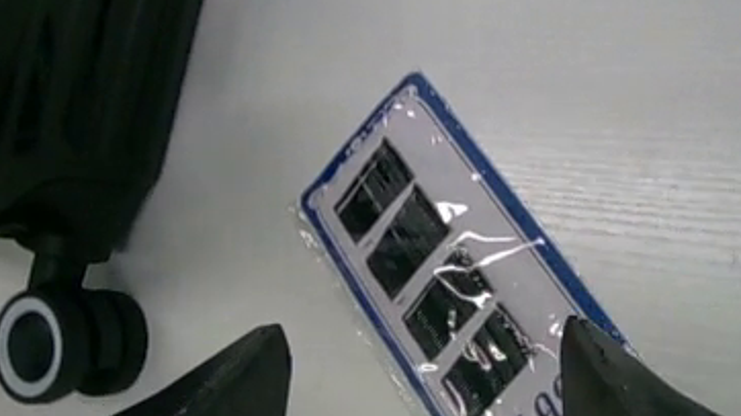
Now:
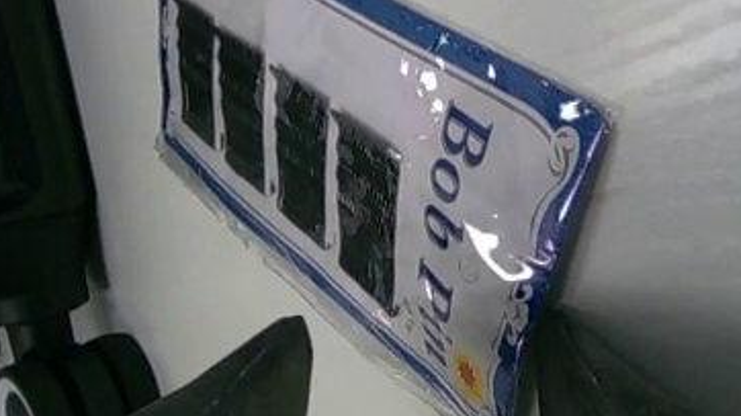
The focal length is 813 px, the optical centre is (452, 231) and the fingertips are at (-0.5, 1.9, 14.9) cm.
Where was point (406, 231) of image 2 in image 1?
[515, 394]
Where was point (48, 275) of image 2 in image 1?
[94, 230]
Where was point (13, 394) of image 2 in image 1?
[34, 313]
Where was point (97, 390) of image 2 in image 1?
[105, 334]
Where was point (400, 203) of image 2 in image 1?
[519, 377]
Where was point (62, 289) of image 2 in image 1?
[97, 244]
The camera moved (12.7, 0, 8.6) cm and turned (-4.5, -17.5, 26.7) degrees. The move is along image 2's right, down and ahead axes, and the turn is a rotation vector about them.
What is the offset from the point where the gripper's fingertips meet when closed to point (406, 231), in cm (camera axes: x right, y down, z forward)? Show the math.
Same point in image 1: (515, 394)
Lens distortion: small
With the camera's turn undone = (515, 394) rotated by (4.5, 17.5, -26.7) degrees = (827, 232)
Shift in x = 827 - 406 = 421 px
Pixels from centre = 827 - 452 = 375 px
Depth = (focal length * move right - pixels from centre * move ahead) / shift = (813 * 12.7 - 375 * 8.6) / 421 = (10325.1 - 3225) / 421 = 7100.1 / 421 = 16.9 cm
Right of the camera = (x - centre x) * depth / focal length = (406 - 452) * 16.9 / 813 = -1.0 cm
Down from the camera = (y - centre y) * depth / focal length = (231 - 231) * 16.9 / 813 = 0.0 cm
From the fingertips = (right, down, depth) - fingertips = (-1.0, 0.0, 16.9) - (-0.5, 1.9, 14.9) = (-0.5, -1.9, 2.0) cm
Between the fingers? no
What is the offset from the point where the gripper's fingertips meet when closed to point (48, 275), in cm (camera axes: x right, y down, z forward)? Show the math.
Same point in image 1: (94, 230)
Lens distortion: small
With the camera's turn undone = (94, 230) rotated by (4.5, 17.5, -26.7) degrees = (375, 264)
Shift in x = 375 - 48 = 327 px
Pixels from centre = 375 - 452 = -77 px
Depth = (focal length * move right - pixels from centre * move ahead) / shift = (813 * 12.7 - (-77) * 8.6) / 327 = (10325.1 - (-662.2)) / 327 = 10987.3 / 327 = 33.6 cm
Right of the camera ~ -16.9 cm
Down from the camera ~ 1.8 cm
From the fingertips = (right, down, depth) - fingertips = (-16.9, 1.8, 33.6) - (-0.5, 1.9, 14.9) = (-16.4, -0.1, 18.7) cm
Between the fingers? no
